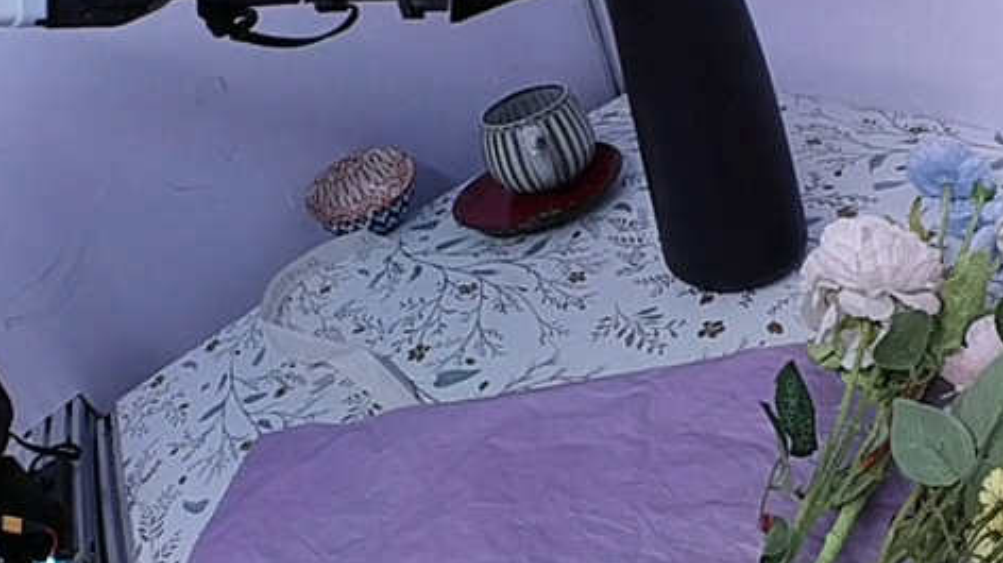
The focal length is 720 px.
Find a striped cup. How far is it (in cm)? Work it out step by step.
Location: (538, 132)
Edges: (484, 157), (589, 122)
Apparent size = √((589 - 484)² + (157 - 122)²) = 111 px
Physical size ≈ 9.5 cm
Depth = focal length · physical size / apparent size = 720 · 9.5 / 111 = 61.6 cm
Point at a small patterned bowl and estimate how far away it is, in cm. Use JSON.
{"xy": [362, 192], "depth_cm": 70.2}
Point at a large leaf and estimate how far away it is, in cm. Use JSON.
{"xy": [929, 442], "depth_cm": 24.3}
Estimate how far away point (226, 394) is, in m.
0.552
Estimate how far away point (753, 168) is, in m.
0.401
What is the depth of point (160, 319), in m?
0.676
